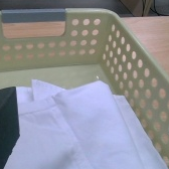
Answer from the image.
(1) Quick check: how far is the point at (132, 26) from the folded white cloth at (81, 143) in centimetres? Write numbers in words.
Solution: Thirty-two centimetres.
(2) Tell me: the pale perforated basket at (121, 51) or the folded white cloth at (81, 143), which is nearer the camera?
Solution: The folded white cloth.
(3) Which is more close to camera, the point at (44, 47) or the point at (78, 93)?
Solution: The point at (78, 93).
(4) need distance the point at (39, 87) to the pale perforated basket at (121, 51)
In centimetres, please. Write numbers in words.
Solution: Eleven centimetres.
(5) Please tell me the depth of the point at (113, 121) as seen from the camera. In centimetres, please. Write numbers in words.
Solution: Twenty-two centimetres.
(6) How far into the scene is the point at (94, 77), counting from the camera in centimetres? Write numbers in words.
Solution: Thirty-one centimetres.
